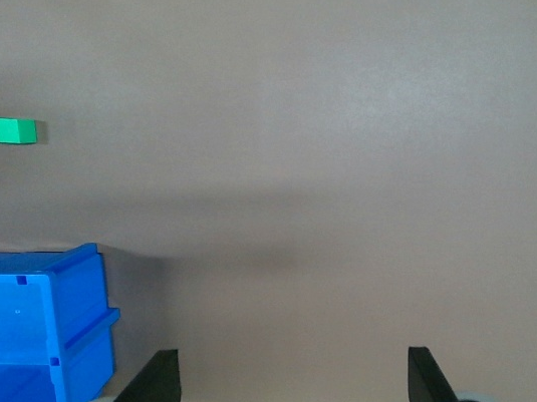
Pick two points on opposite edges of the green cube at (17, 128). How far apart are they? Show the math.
Real size ≈ 3.7 cm
Endpoints: (17, 118), (17, 143)
Size in the image = 143 - 118 = 25 px
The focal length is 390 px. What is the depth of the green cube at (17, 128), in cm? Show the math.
Distance from the camera = focal length · real size / size in the image = 390 · 3.7 / 25 = 57.7 cm
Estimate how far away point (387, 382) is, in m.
0.669
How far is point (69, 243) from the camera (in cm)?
64.5
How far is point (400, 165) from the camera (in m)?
0.595
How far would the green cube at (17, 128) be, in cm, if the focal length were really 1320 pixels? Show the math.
Distance from the camera = focal length · real size / size in the image = 1320 · 3.7 / 25 = 195.4 cm
